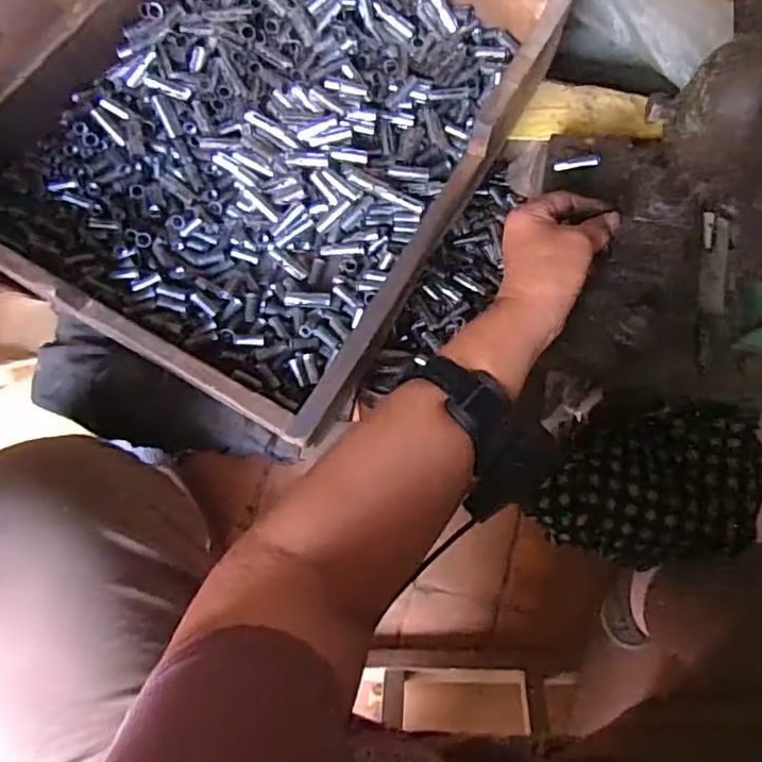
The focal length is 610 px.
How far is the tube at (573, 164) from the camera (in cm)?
53.9
